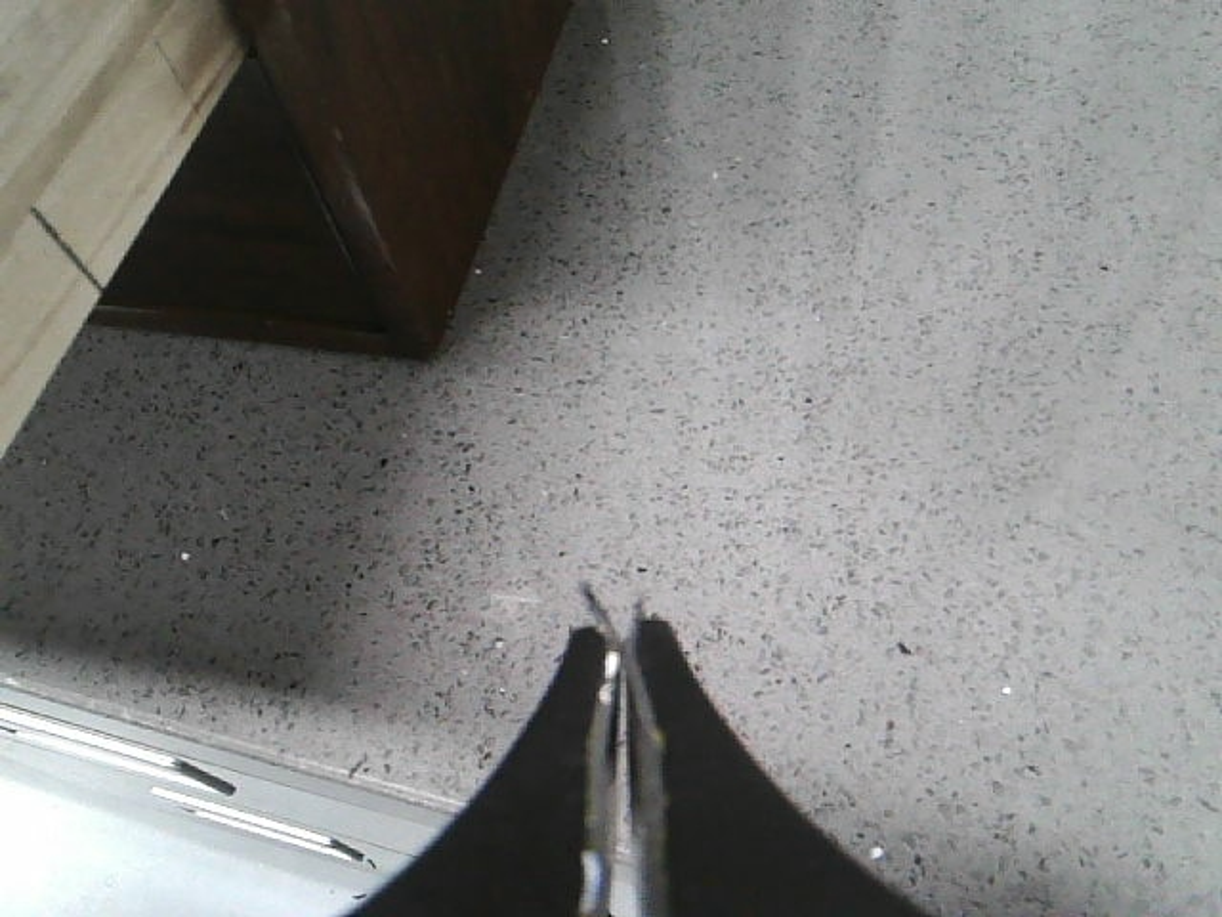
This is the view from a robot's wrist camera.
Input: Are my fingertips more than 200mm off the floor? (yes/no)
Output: No.
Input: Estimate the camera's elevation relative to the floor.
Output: 243mm.
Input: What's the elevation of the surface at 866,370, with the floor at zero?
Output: 0mm.
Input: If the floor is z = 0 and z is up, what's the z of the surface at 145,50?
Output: 136mm.
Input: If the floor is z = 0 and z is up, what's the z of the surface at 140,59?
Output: 136mm.
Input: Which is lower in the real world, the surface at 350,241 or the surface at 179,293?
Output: The surface at 179,293.
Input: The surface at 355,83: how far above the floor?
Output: 98mm.
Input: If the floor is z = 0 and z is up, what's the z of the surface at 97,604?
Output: 0mm.
